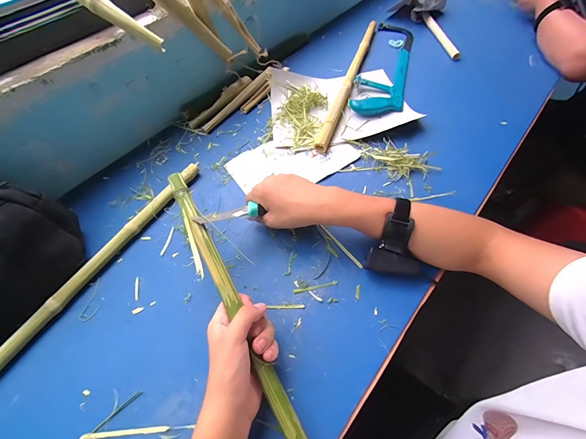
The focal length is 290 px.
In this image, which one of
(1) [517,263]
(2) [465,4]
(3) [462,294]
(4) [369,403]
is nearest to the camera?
(1) [517,263]

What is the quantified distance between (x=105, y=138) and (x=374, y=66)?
0.633 m

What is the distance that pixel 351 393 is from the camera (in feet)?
1.135

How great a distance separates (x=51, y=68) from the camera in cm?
43.8

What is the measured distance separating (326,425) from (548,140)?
1269 mm

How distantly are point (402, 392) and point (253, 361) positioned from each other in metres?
0.481

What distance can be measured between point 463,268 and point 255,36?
65.3 cm

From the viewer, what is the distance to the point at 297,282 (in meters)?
0.422

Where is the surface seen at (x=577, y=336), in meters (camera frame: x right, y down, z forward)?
(0.268, 0.110, 0.273)

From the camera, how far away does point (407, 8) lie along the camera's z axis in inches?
34.73

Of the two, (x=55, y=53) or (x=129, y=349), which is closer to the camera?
(x=129, y=349)

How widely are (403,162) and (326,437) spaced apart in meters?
0.432

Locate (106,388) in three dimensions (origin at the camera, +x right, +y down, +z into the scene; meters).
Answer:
(-0.230, 0.209, 0.356)

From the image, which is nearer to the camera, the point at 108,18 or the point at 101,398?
the point at 101,398

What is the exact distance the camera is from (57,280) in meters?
0.418

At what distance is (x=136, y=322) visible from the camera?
401 mm

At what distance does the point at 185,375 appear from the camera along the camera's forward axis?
36.4 cm

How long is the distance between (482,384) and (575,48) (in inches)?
29.30

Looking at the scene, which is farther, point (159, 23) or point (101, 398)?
point (159, 23)

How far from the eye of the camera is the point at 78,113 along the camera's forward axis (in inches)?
19.17

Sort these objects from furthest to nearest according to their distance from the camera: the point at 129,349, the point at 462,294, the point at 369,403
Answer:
the point at 369,403 → the point at 462,294 → the point at 129,349

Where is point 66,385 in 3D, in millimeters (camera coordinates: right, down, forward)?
(-282, 208, 361)

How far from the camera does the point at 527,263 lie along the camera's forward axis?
33.7 cm
